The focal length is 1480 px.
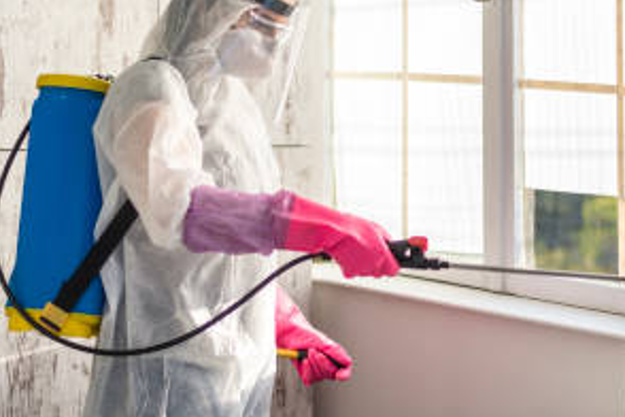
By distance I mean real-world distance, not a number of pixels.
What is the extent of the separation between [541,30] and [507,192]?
39 centimetres

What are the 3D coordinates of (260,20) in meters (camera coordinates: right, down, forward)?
(-0.10, -0.36, 2.84)

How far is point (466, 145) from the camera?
359cm

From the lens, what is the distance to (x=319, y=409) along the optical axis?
3935 mm

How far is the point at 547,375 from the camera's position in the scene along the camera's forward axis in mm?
3142

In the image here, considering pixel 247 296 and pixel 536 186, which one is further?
pixel 536 186

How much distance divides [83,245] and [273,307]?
1.33 feet

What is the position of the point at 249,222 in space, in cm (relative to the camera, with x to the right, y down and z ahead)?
(-11, 2, 261)

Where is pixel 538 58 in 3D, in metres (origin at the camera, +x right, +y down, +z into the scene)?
(0.52, -0.34, 3.38)

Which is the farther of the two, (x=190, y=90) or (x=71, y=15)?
(x=71, y=15)

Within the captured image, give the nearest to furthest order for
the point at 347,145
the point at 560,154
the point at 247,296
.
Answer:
1. the point at 247,296
2. the point at 560,154
3. the point at 347,145

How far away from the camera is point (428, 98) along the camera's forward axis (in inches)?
145

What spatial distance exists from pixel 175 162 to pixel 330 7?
1493mm

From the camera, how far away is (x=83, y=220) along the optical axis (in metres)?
2.76

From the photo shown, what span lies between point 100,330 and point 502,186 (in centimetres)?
109

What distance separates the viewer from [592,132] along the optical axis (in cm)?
323

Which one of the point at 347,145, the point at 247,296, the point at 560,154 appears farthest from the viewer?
the point at 347,145

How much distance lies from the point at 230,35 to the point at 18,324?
687 millimetres

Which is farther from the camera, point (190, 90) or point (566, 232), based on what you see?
point (566, 232)

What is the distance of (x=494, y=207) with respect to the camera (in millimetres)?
3478

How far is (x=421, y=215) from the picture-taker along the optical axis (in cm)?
374

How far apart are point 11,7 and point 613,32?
1.34 meters

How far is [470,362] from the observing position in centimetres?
337
